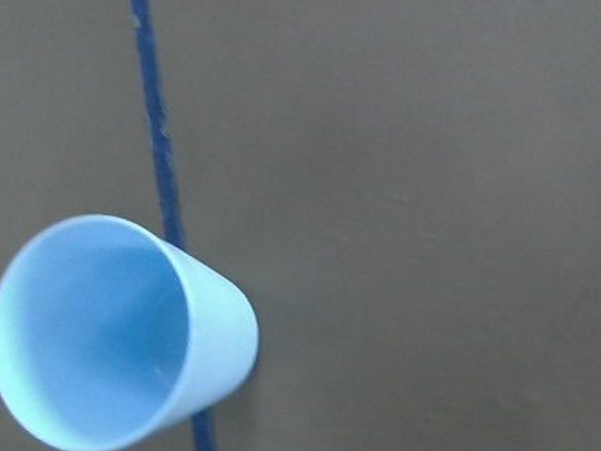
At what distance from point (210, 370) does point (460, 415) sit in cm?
10.4

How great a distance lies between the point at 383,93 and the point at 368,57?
1.9 cm

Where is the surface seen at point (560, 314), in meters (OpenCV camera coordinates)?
(0.105, 0.036, 0.262)

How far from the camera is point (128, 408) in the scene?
273 millimetres

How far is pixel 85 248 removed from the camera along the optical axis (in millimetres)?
257

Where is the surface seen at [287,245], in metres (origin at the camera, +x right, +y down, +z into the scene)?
(-0.006, 0.009, 0.305)

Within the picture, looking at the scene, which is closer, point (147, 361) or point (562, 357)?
point (562, 357)

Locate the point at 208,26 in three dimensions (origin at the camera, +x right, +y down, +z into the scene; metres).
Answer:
(-0.044, -0.096, 0.337)

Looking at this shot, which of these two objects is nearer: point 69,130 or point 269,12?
point 269,12

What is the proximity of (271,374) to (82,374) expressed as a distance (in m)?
0.077

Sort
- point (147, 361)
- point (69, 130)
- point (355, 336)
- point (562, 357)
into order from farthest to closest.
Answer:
point (69, 130) > point (147, 361) > point (355, 336) > point (562, 357)

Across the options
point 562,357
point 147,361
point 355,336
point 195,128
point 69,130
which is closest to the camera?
point 562,357

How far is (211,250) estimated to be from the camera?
316 mm

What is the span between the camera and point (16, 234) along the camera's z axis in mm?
353

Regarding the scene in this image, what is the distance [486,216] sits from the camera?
0.278m

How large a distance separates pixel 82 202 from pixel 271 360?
12.6 centimetres

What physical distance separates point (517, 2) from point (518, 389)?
0.165 metres

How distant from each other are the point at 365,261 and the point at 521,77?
10.2 centimetres

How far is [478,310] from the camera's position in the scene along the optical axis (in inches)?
10.72

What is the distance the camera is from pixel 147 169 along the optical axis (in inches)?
13.18

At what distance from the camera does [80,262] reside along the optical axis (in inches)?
10.39

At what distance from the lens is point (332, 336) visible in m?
0.291
